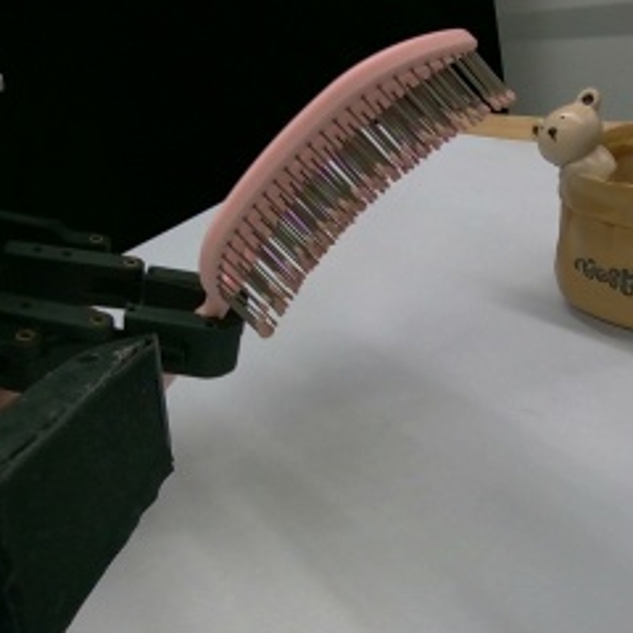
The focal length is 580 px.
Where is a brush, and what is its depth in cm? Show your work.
Position in the image: (344, 159)
Endpoints: (208, 296), (475, 41)
Size in pixels = sqrt((475 - 208)^2 + (296 - 41)^2) = 369 px
Physical size: about 11.7 cm
Distance = focal length * physical size / size in pixels = 580 * 11.7 / 369 = 18.4 cm
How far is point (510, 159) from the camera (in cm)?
47.4
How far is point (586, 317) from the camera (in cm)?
28.8
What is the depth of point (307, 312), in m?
0.365
